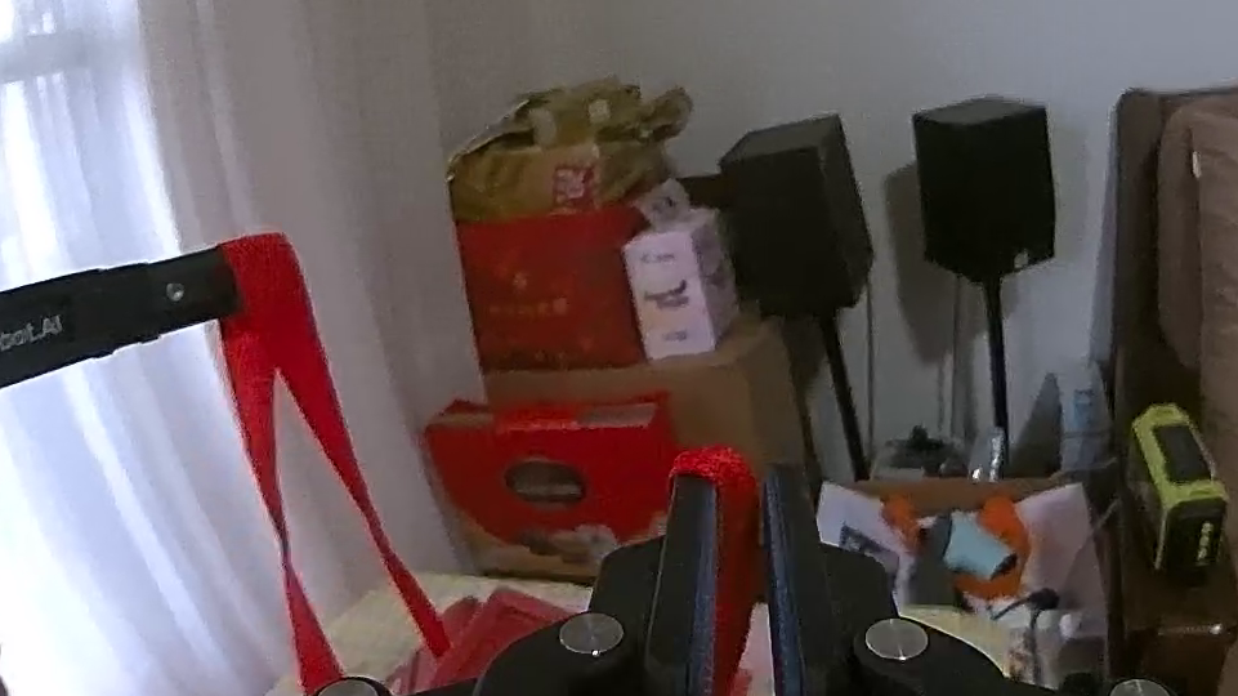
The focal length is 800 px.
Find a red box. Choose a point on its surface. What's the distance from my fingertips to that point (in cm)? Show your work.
Where the fingertips would meet: pixel (743, 491), depth: about 12.9 cm
Red box: pixel (545, 281), depth: about 100.0 cm
Ahead = object depth - fingertip depth = 100.0 - 12.9 = 87.1 cm
Right of the fingertips: about -24.6 cm
Down from the fingertips: about -2.5 cm
Distance = sqrt(ahead^2 + right^2 + down^2) = sqrt(87.1^2 + (-24.6)^2 + (-2.5)^2) = 90.5 cm
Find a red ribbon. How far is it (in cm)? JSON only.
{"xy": [273, 333], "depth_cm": 19.0}
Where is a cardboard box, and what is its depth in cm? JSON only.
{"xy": [731, 397], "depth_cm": 97.9}
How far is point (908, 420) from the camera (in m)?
1.365
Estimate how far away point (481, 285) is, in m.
1.021
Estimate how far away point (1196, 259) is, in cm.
91.9
